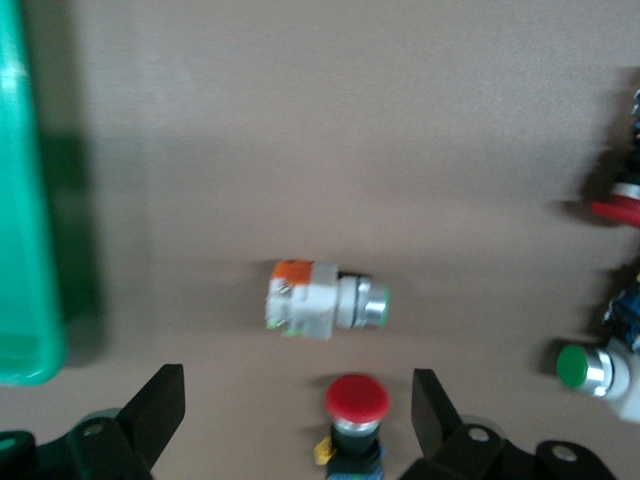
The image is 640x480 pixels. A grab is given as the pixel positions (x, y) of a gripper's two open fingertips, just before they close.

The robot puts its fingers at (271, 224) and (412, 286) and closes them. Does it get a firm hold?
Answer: No

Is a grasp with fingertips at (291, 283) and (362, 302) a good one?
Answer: No

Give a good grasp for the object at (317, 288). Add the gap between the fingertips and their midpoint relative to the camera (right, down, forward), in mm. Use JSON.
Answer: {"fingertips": [[316, 341], [333, 237]], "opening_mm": 65, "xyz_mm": [1, 27, 222]}

